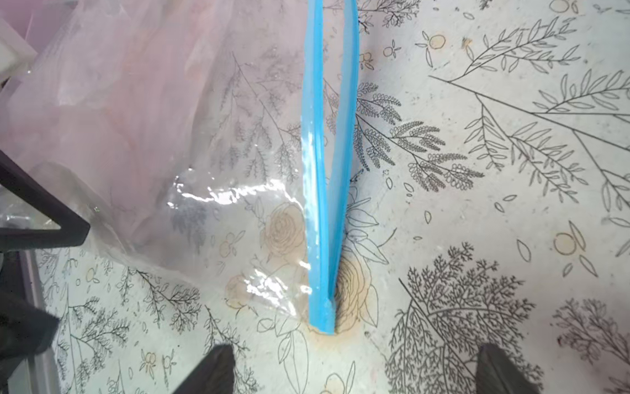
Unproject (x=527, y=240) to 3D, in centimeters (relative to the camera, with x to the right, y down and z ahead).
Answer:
(8.2, 1.5, 13.7)

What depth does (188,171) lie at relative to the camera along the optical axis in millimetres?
264

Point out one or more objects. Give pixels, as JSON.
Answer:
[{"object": "zipper", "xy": [318, 89]}]

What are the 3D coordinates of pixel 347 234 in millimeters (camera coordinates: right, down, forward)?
(17, 16, 183)

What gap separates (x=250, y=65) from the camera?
0.258 metres

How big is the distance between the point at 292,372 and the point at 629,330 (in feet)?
0.437

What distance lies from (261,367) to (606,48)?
20.2 cm

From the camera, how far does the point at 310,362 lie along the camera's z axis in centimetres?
17.7

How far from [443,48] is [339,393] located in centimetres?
15.7

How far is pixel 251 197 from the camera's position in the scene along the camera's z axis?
0.737ft

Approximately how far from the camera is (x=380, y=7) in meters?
0.207

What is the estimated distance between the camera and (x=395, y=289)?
0.163m

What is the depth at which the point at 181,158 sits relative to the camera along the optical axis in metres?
0.272

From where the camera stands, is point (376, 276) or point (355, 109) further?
point (355, 109)

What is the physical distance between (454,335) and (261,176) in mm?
131

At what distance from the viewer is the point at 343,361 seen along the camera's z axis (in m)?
0.168

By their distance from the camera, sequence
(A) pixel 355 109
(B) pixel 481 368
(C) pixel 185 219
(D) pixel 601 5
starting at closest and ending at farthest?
(B) pixel 481 368
(D) pixel 601 5
(A) pixel 355 109
(C) pixel 185 219

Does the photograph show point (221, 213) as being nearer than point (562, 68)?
No
